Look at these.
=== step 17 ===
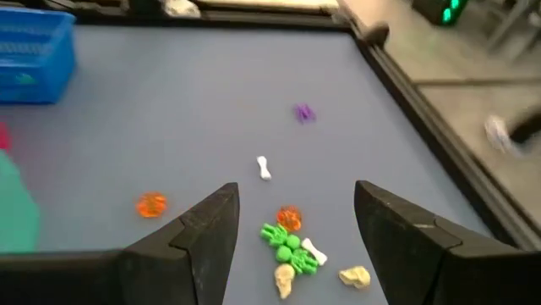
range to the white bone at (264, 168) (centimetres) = 29
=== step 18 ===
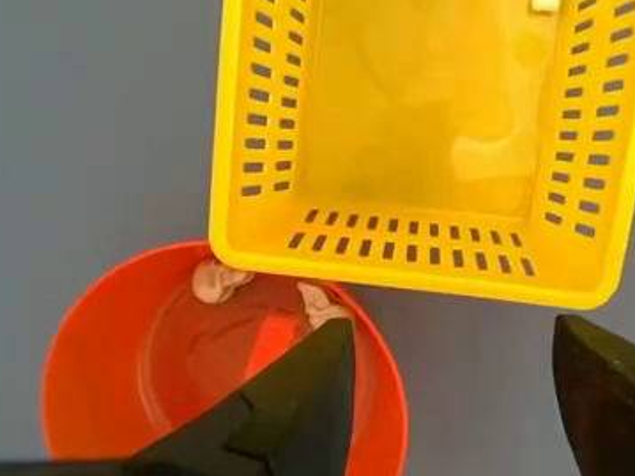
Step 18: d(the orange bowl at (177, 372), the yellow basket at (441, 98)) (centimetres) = 14
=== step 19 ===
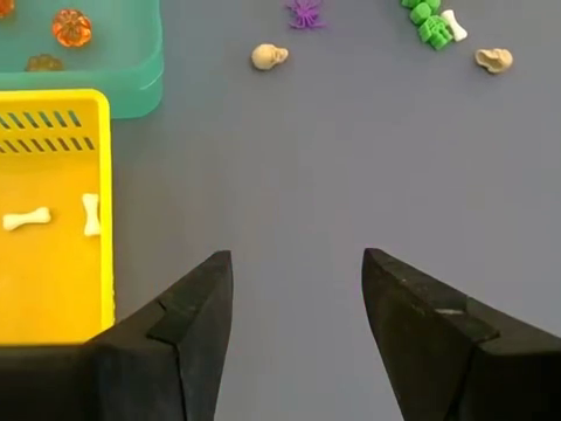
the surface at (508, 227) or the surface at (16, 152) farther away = surface at (508, 227)
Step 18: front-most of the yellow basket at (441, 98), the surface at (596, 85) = surface at (596, 85)
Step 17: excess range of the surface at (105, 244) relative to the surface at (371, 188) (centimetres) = 13
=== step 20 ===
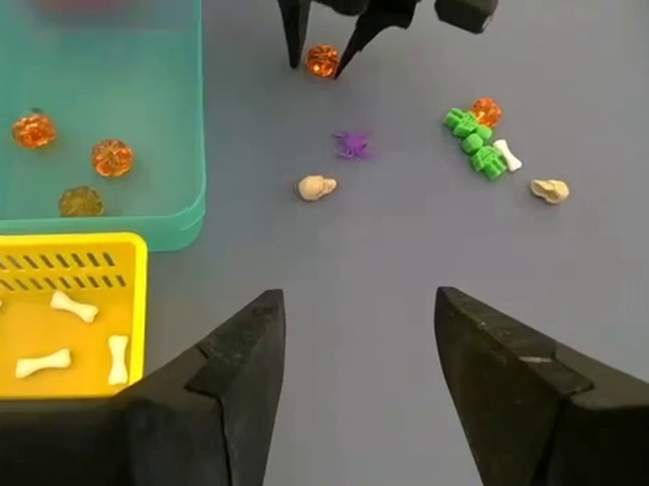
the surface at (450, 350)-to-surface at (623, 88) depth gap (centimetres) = 27
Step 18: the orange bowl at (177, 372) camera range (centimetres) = 23
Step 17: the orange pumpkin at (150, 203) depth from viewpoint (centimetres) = 25
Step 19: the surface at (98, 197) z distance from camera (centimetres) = 22
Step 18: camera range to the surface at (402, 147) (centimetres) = 20
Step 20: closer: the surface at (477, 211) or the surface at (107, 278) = surface at (107, 278)
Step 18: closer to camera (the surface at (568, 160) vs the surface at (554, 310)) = surface at (568, 160)
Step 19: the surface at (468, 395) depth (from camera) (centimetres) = 6
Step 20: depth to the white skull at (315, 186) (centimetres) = 27
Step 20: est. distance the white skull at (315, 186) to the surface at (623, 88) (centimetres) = 29
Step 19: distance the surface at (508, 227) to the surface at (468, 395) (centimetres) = 24
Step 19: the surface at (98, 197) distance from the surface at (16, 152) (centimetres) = 5
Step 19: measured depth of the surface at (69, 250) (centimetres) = 21
